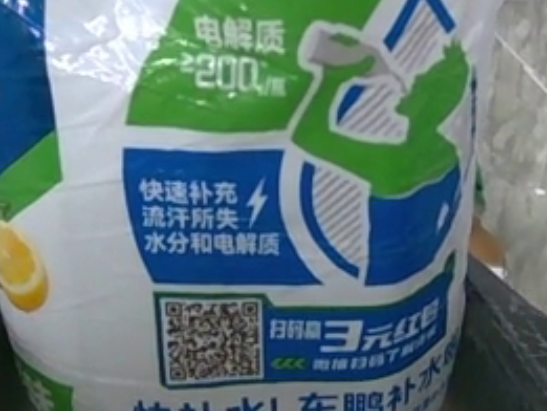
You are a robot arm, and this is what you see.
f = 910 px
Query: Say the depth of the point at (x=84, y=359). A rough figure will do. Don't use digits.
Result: Ten centimetres.
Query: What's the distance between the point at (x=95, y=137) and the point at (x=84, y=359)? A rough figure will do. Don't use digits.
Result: Three centimetres.
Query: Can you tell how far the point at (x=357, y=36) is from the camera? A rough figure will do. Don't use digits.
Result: Eight centimetres.
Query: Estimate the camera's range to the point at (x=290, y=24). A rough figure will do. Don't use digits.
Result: Eight centimetres.
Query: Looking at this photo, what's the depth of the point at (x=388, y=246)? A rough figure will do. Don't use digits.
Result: Nine centimetres.
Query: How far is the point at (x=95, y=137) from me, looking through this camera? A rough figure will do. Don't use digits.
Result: Eight centimetres.
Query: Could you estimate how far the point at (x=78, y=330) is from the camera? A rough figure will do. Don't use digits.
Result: Ten centimetres.
